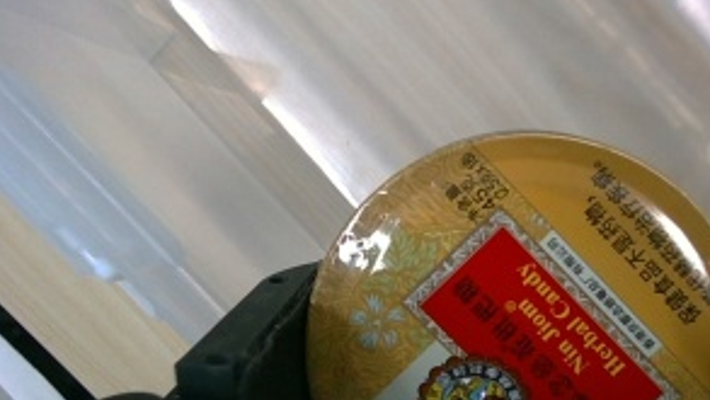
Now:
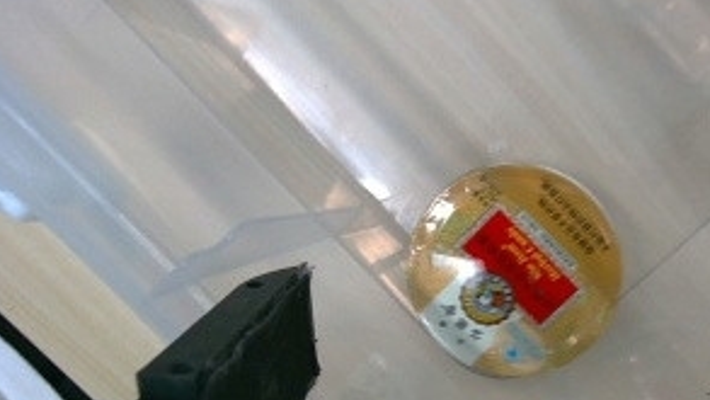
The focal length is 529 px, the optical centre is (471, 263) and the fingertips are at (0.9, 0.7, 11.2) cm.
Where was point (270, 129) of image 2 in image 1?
[290, 175]
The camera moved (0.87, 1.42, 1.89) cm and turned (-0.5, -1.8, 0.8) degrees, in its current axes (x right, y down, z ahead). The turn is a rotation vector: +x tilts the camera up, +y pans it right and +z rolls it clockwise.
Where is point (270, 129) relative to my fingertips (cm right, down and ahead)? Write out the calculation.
Match in image 1: (290, 175)
Lens distortion: small
Without the rotation = (290, 175) rotated by (0.5, 1.8, -0.8) degrees = (307, 174)
Parallax in y = 174 - 129 = 45 px
Pixels from centre = 174 - 263 = -89 px
Depth = (focal length * move down - pixels from centre * move ahead) / parallax = (529 * 1.42 - (-89) * 1.89) / 45 = (751.18 - (-168.21)) / 45 = 919.39 / 45 = 20.4 cm
Right of the camera = (x - centre x) * depth / focal length = (270 - 471) * 20.4 / 529 = -7.8 cm
Down from the camera = (y - centre y) * depth / focal length = (129 - 263) * 20.4 / 529 = -5.2 cm
From the fingertips = (right, down, depth) - fingertips = (-7.8, -5.2, 20.4) - (0.9, 0.7, 11.2) = (-8.7, -5.9, 9.2) cm
Between the fingers? no
